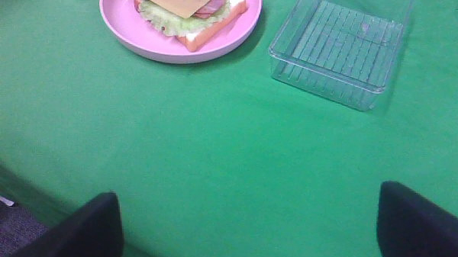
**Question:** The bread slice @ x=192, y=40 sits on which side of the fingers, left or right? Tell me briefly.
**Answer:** The bread slice @ x=192, y=40? left.

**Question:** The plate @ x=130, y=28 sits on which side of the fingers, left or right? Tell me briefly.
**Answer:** The plate @ x=130, y=28? left.

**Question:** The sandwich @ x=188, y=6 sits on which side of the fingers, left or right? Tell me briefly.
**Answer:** The sandwich @ x=188, y=6? left.

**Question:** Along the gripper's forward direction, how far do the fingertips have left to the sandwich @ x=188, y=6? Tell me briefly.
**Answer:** About 39.5 cm.

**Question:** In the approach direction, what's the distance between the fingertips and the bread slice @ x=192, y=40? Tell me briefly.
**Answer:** I'd say 36.3 cm.

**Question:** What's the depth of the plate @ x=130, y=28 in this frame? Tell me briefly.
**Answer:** It's roughly 48.6 cm from the lens.

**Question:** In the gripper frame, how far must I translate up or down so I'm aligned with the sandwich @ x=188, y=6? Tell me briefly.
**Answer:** Go 2.7 cm up.

